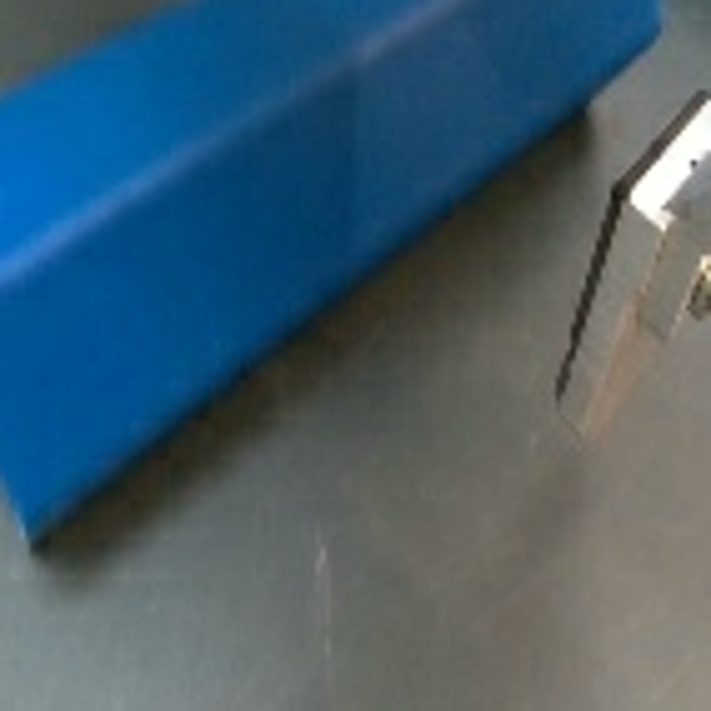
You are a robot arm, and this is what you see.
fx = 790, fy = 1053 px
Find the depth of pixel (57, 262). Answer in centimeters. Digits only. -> 11.0
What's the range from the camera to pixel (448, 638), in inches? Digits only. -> 5.0
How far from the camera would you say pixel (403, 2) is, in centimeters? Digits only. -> 13.5
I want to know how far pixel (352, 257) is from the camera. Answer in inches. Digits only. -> 5.6
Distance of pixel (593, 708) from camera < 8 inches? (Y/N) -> Y
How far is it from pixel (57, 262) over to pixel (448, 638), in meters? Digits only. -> 0.074
